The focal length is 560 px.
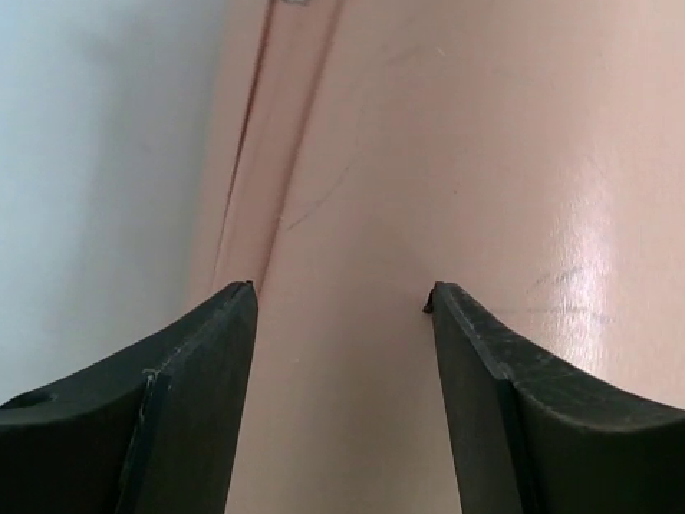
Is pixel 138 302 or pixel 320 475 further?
pixel 138 302

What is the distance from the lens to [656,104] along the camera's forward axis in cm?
17.8

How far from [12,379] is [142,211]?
0.100 m

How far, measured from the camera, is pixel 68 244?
28.2cm

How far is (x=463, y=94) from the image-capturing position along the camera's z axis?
16.1 centimetres

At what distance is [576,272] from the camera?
0.155 m

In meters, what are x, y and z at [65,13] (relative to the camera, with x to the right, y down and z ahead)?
(-0.140, -0.123, 0.283)

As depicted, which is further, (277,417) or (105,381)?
(277,417)

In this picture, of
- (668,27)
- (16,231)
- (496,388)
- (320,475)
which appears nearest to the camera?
(496,388)

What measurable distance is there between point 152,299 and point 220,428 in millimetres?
201

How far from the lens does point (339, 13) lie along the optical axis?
0.168m

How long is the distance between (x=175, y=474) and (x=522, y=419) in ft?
0.181

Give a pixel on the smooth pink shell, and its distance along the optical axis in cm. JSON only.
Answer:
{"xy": [506, 167], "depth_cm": 15.9}

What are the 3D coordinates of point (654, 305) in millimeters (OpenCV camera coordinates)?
(94, 15, 166)

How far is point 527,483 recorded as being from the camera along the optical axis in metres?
0.067

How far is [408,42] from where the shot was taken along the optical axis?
0.536ft

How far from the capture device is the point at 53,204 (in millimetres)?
278
